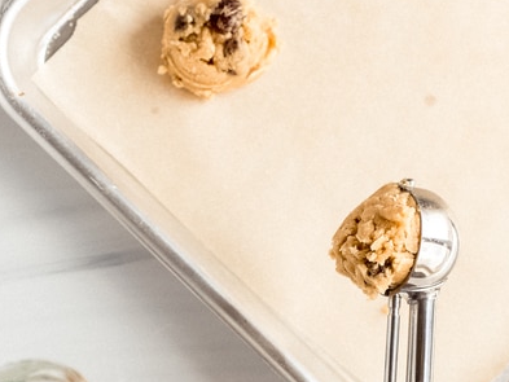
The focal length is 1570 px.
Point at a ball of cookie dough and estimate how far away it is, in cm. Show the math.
Pixel: (214, 39)
Opposite edges: (169, 77), (257, 9)
Apparent span = √((257 - 169)² + (77 - 9)²) = 111 px
True span ≈ 4.0 cm
Depth = focal length × true span / apparent span = 1570 × 4.0 / 111 = 56.6 cm
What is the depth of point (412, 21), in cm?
57.7
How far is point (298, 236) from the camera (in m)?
0.571
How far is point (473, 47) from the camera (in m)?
0.578
